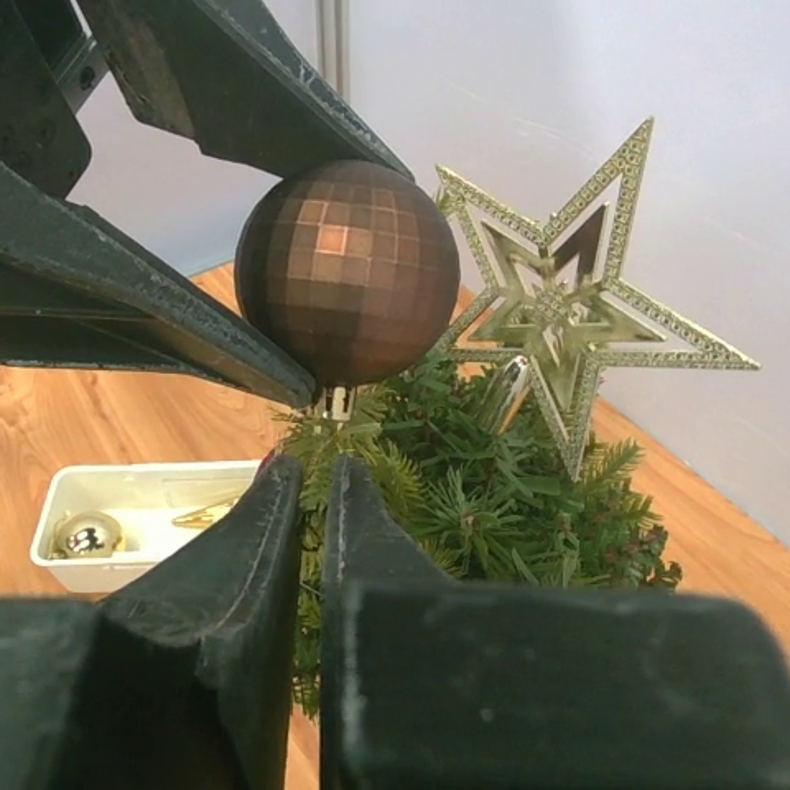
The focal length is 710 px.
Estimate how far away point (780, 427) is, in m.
0.576
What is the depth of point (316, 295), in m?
0.134
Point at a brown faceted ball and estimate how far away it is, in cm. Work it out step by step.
Pixel: (346, 247)
Opposite edges: (267, 195), (434, 343)
Apparent span = √((434 − 267)² + (343 − 195)²) = 223 px
True span ≈ 4.5 cm
Depth = focal length × true span / apparent span = 710 × 4.5 / 223 = 14.3 cm
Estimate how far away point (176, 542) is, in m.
0.631
